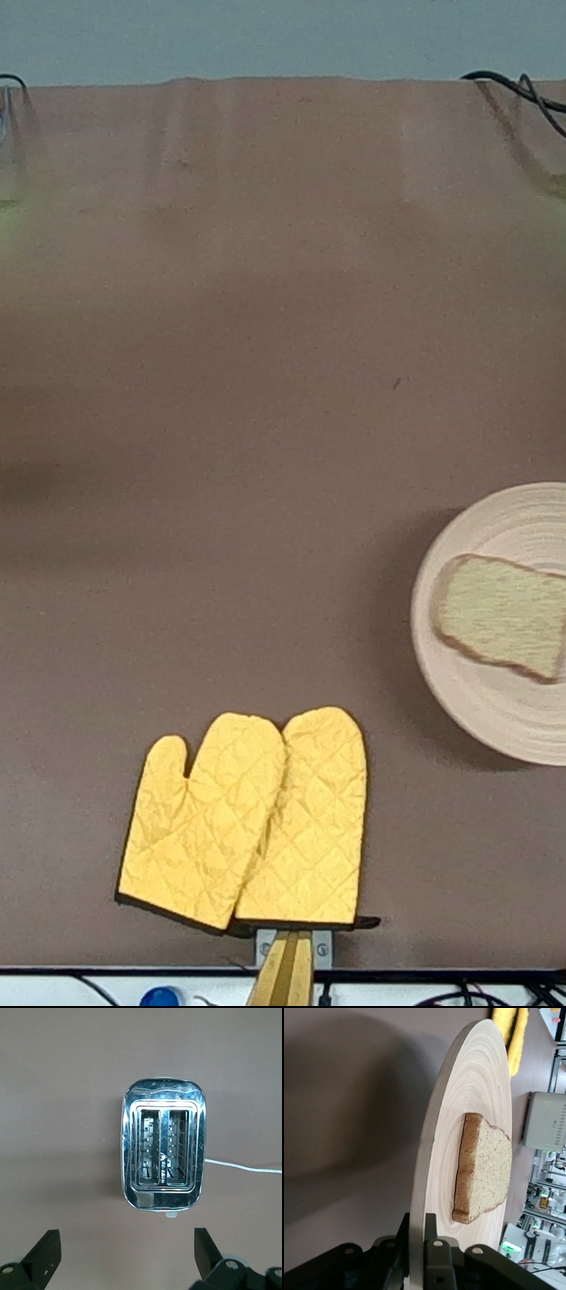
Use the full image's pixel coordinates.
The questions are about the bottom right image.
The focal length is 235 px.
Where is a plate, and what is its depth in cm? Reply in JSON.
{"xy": [474, 1077], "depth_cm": 23.7}
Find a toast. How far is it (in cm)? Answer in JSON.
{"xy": [483, 1165], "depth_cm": 25.6}
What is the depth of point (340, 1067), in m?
0.189
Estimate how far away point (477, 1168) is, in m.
0.243
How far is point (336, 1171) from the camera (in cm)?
20.6
